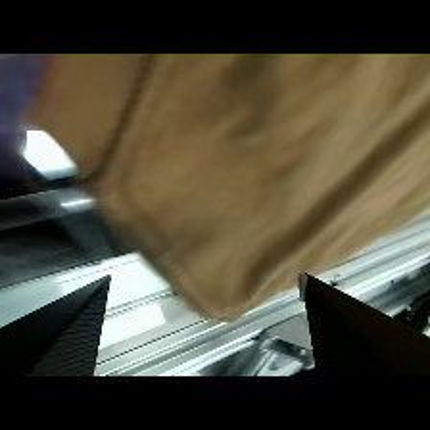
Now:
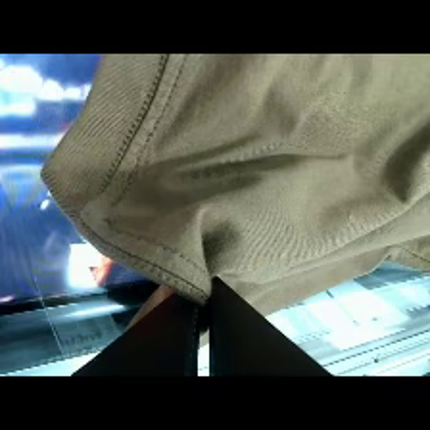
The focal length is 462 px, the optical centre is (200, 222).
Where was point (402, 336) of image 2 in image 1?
[372, 252]
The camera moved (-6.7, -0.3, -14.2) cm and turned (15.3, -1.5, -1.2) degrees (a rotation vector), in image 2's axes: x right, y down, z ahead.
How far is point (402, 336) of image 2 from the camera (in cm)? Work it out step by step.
Same point in image 1: (372, 252)
Lens distortion: small
With the camera's turn undone = (372, 252) rotated by (-15.3, 1.5, 1.2) degrees = (394, 386)
Disparity in y = 386 - 336 = 50 px
Pixels from centre = 386 - 222 = 164 px
Depth = (focal length * move down - pixels from centre * move ahead) / disparity = (462 * (-0.3) - 164 * (-14.2)) / 50 = (-138.6 - (-2328.8)) / 50 = 2190.2 / 50 = 43.8 cm
